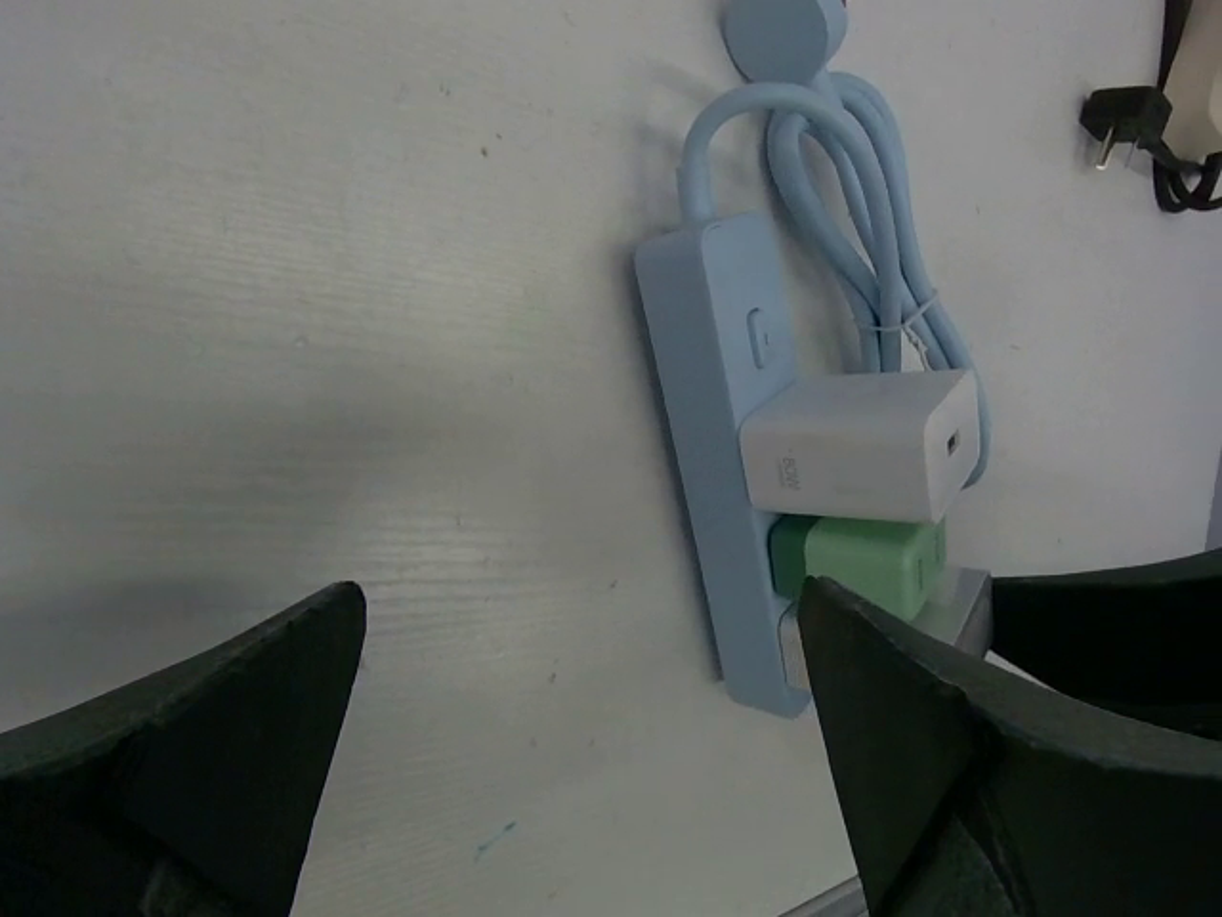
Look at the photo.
- how long is the white plug near (854,447) actually, not in the image
A: 0.036 m
B: 0.075 m
C: 0.017 m
D: 0.008 m
- B
- How far away from the viewer does the white plug near (854,447) sit?
A: 0.872 m
B: 1.795 m
C: 0.206 m
D: 0.423 m
- C
